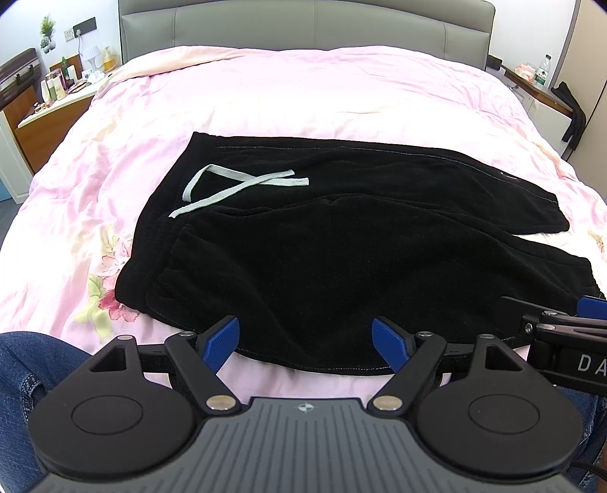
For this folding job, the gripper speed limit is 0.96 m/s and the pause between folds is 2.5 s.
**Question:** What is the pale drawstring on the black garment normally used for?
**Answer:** It is used to tighten and tie the waist so the garment stays up.

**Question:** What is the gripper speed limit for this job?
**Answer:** The gripper speed limit is 0.96 m/s.

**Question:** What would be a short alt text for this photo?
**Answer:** Black trousers laid out on a bed

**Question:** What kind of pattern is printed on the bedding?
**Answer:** Flowers with green leaves

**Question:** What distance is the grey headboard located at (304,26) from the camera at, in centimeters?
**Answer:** Approx. 94.0 centimetres.

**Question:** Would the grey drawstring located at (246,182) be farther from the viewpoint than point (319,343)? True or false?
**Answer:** True.

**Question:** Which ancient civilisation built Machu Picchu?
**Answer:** The Inca

